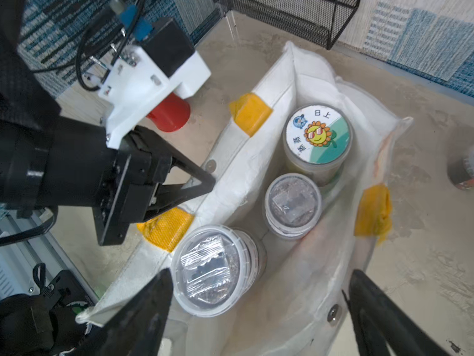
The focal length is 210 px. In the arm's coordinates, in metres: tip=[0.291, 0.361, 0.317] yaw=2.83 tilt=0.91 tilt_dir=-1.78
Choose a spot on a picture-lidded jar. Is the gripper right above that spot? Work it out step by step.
Picture-lidded jar: pixel (318, 132)
Going straight down, the gripper lands at: (285, 276)
Gap right in the image ≈ 0.052 m
Gap up in the image ≈ 0.151 m
Image right, in the arm's axes = (cos(yaw), sin(yaw)) = (cos(2.83), sin(2.83)) = (-0.952, 0.307)
Image up, in the arm's axes = (-sin(yaw), cos(yaw)) = (-0.307, -0.952)
Move = gap right * image right + gap up * image up = 0.052 * (-0.952, 0.307) + 0.151 * (-0.307, -0.952) = (-0.096, -0.128) m
New position = tip + move = (0.291, 0.361) + (-0.096, -0.128) = (0.195, 0.233) m
Distance to move = sqrt((-0.096)^2 + (-0.128)^2) = 0.160 m
Lined up (within 0.02 m)? 0.160 >= 0.02, so no
